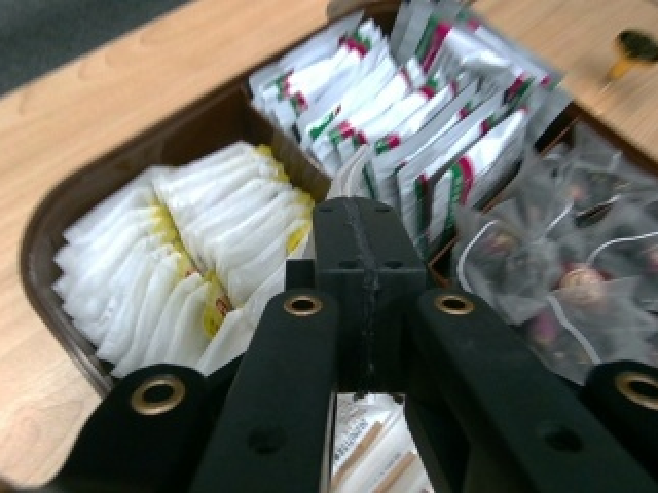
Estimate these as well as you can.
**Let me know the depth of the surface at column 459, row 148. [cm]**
21.2

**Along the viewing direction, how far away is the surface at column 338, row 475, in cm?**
15.7

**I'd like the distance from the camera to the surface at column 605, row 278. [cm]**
19.2

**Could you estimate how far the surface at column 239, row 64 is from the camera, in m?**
0.301

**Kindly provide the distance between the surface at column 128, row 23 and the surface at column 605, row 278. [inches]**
51.0

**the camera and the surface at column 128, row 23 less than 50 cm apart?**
No.

